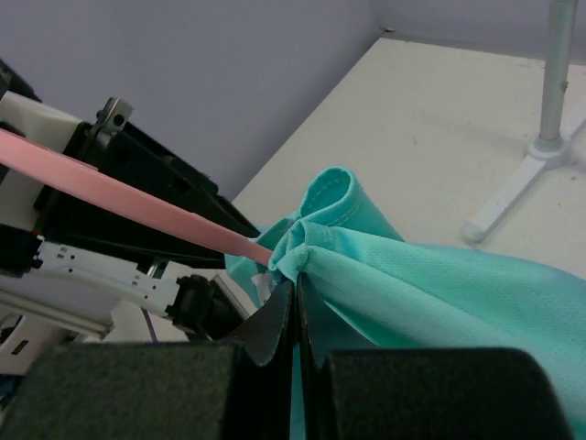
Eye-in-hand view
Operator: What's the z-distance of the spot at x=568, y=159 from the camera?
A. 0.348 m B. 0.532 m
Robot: B
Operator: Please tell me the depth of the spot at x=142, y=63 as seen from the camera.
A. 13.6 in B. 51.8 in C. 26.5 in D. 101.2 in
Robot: C
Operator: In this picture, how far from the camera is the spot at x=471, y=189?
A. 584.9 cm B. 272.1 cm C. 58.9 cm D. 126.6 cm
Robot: C
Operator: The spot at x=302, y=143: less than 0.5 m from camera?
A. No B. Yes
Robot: A
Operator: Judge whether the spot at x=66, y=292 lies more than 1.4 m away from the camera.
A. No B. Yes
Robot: A
